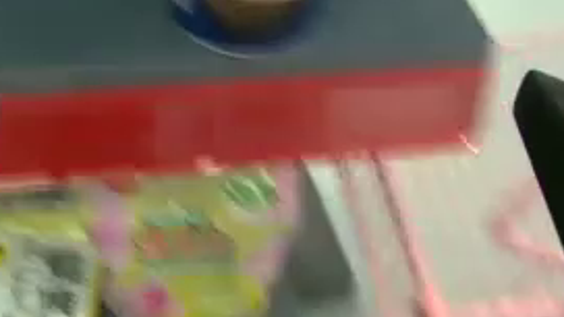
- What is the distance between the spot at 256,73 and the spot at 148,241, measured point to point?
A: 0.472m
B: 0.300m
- B
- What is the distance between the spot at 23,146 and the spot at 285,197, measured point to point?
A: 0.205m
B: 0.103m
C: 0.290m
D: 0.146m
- C
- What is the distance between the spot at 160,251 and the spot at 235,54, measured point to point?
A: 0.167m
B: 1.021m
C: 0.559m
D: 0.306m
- D
